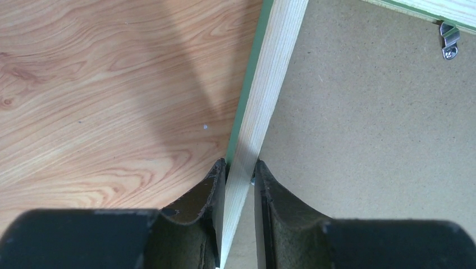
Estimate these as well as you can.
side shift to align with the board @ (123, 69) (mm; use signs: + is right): -59
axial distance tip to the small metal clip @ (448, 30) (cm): 4.3
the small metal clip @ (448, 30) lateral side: right
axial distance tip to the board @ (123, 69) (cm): 2.3
